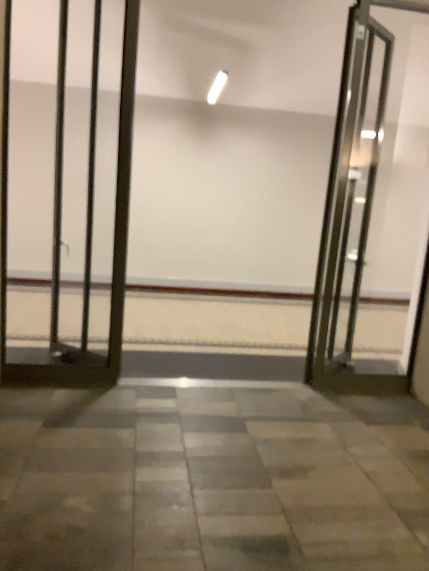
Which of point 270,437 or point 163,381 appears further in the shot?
point 163,381

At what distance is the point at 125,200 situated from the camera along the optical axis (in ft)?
11.9

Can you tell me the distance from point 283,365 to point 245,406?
98 centimetres

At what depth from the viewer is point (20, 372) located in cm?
376

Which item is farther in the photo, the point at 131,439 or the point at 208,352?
the point at 208,352

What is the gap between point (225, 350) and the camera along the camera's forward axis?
480 centimetres

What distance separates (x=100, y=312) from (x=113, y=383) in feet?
2.29

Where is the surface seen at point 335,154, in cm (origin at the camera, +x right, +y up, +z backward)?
(96, 99, -381)

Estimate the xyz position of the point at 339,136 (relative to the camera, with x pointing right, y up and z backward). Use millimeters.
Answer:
(982, 1118, -3768)

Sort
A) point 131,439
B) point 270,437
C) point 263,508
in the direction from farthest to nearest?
point 270,437, point 131,439, point 263,508

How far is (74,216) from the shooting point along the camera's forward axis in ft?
12.6

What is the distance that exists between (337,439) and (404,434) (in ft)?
1.78

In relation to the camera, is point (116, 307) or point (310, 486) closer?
point (310, 486)

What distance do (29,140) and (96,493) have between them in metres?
2.54

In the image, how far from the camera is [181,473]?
2.71m

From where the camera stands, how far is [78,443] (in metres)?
2.91

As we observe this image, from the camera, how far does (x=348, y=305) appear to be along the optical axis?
184 inches

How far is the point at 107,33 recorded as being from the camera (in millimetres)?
4363

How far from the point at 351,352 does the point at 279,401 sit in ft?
4.39

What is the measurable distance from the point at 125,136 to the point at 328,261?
6.19ft

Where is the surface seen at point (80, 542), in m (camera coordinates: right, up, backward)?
(-0.58, -1.15, -2.11)

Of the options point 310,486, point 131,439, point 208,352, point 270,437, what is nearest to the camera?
point 310,486

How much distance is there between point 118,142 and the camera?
3.60m
